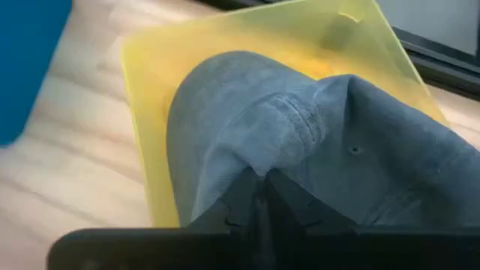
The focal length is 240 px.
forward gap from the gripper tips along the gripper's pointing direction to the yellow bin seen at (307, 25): 13 centimeters
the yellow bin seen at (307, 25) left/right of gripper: right
